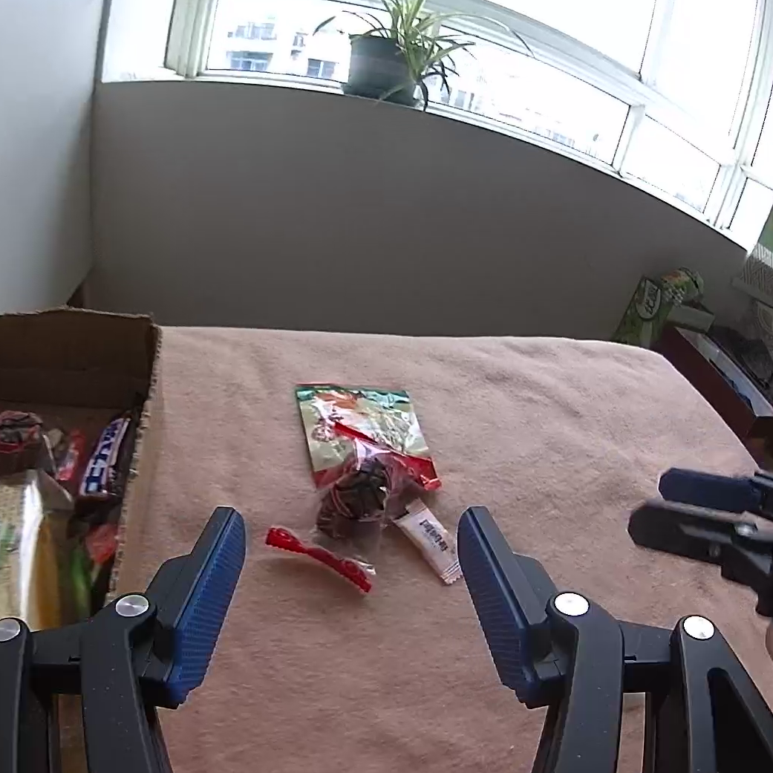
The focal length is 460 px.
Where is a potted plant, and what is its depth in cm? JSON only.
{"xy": [387, 57], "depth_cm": 60.6}
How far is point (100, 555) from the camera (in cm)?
15.4
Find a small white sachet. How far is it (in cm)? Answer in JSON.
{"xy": [428, 543], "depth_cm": 22.9}
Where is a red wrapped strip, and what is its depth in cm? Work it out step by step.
Pixel: (320, 558)
Endpoints: (268, 529), (371, 581)
Span in the image = √((371 − 268)² + (581 − 529)²) = 115 px
True span ≈ 5.6 cm
Distance = focal length × true span / span in the image = 460 × 5.6 / 115 = 22.4 cm
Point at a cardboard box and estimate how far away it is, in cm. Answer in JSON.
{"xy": [153, 380], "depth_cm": 19.4}
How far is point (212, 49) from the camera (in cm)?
104.8
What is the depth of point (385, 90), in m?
0.652
